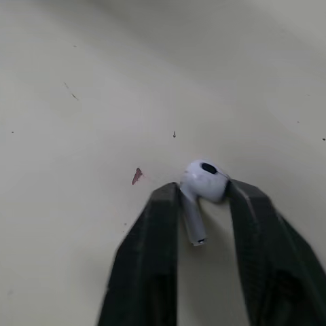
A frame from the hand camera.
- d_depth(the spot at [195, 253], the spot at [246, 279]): 2.6cm
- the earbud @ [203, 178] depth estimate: 9.6cm
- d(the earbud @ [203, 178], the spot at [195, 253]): 2.9cm
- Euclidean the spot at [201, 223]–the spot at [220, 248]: 1.3cm
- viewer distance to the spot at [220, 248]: 10.0cm
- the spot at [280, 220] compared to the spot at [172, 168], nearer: The spot at [280, 220]
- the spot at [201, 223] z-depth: 9.9cm
